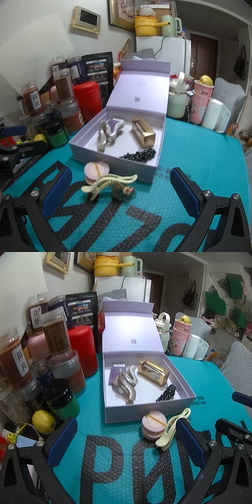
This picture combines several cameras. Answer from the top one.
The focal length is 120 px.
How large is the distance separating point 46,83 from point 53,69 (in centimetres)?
6.0

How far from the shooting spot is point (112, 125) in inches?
16.08

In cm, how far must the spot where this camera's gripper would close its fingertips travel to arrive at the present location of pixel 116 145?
22.2

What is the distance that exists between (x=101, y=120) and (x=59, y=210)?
0.32 m

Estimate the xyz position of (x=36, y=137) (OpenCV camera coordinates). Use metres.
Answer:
(-0.300, 0.033, 0.317)

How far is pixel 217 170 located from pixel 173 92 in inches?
12.89

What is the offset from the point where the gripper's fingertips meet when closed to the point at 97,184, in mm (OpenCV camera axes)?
(-48, 65, 70)

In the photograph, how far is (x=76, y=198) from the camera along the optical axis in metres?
0.21

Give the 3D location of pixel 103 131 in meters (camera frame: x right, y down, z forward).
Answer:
(-0.066, 0.015, 0.350)

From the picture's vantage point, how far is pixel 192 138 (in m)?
0.36

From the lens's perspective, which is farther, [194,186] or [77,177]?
[77,177]

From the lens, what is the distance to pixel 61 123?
33.4cm

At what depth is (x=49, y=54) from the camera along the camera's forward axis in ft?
1.11

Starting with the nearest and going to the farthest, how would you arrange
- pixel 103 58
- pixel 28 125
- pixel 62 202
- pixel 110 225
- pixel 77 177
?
1. pixel 110 225
2. pixel 62 202
3. pixel 77 177
4. pixel 28 125
5. pixel 103 58

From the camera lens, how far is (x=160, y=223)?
163 millimetres

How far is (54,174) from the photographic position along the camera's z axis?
0.26 meters

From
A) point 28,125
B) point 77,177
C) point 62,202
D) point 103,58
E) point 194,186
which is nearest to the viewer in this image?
point 194,186

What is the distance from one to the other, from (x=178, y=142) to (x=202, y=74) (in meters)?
3.75

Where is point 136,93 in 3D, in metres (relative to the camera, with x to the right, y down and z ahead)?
(0.039, -0.123, 0.445)

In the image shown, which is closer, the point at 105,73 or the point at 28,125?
the point at 28,125

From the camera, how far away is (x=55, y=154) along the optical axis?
31.9cm

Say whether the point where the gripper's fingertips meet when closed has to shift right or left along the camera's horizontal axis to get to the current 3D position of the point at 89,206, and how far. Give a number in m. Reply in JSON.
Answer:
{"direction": "left", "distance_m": 0.069}

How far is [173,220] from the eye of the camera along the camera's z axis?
0.537 feet

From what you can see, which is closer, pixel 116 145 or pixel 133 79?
pixel 116 145

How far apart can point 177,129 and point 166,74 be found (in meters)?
0.24

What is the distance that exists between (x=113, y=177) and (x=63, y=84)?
0.32m

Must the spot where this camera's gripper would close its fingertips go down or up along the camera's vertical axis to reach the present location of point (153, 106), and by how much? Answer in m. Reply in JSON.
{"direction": "up", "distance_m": 0.109}
